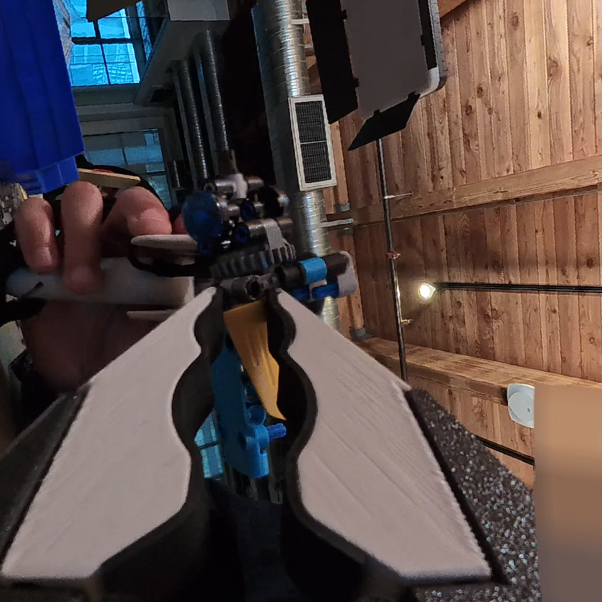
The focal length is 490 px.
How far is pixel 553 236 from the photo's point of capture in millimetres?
3125

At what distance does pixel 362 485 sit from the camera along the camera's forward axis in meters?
0.07

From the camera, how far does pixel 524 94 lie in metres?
3.13

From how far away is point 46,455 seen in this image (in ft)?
0.24

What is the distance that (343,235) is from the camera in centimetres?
490.3

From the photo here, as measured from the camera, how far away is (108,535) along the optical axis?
0.206 ft

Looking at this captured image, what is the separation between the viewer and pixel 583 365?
310.5 cm

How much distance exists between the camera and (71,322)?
0.25 meters

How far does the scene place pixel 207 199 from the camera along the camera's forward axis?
151 millimetres
